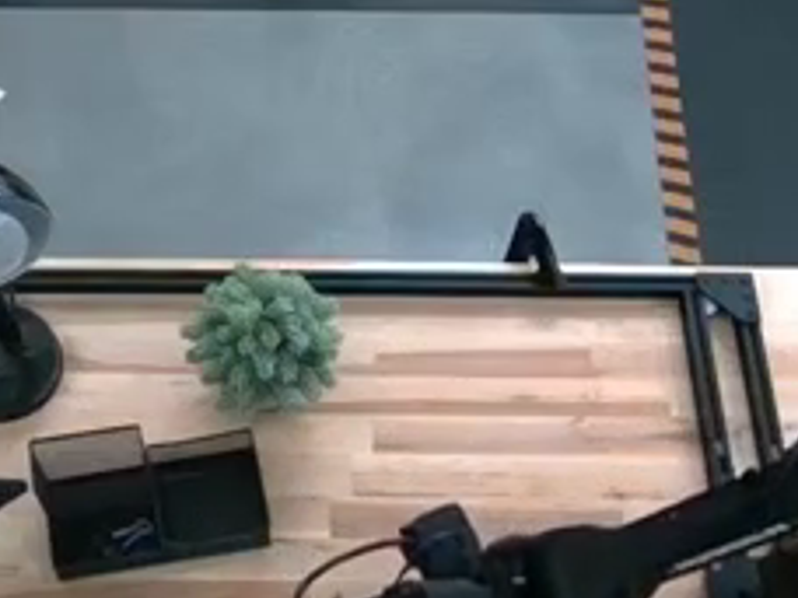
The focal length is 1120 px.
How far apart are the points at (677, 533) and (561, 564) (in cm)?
8.3
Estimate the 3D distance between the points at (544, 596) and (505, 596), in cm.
3.1
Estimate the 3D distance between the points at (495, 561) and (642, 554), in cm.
11.3
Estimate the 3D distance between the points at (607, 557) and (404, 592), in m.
0.146
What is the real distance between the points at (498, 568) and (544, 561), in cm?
3.7
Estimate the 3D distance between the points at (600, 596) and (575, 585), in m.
0.019
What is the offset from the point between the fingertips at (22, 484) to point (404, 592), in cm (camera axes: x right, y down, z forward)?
30.0, 7.7, -10.1
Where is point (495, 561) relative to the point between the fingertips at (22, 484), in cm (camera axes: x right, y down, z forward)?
36.7, 5.4, -9.6
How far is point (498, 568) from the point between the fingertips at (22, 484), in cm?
38.7
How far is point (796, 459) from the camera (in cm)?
67.8
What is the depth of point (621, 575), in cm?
74.7
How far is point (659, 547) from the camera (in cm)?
73.3
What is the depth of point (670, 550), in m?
0.727
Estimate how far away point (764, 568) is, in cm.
92.2
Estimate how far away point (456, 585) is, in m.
0.817
